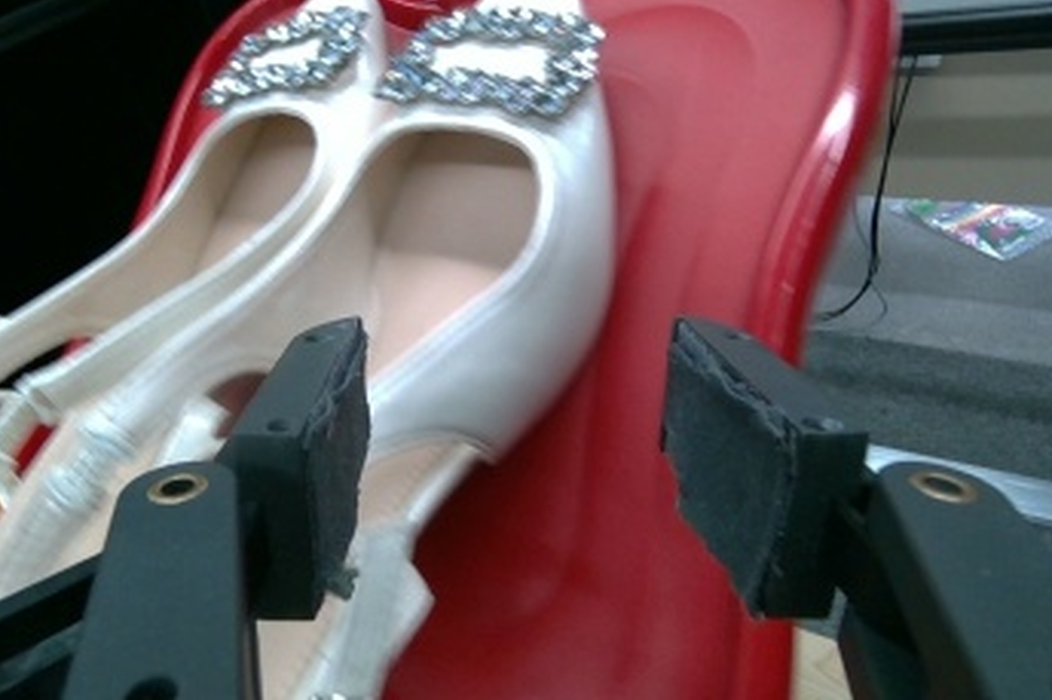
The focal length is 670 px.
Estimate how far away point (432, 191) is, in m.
0.199
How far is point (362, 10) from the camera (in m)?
0.228
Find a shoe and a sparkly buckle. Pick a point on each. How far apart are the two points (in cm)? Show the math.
Shoe: at (285, 96), depth ≈ 21.7 cm
Sparkly buckle: at (567, 35), depth ≈ 19.3 cm
Offset in the image plane ≈ 8.9 cm
Depth offset = 21.7 - 19.3 = 2.4 cm
Total distance = √(offset in the image plane² + depth offset²) = √(8.9² + 2.4²) = 9.2 cm
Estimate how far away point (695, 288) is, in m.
0.181
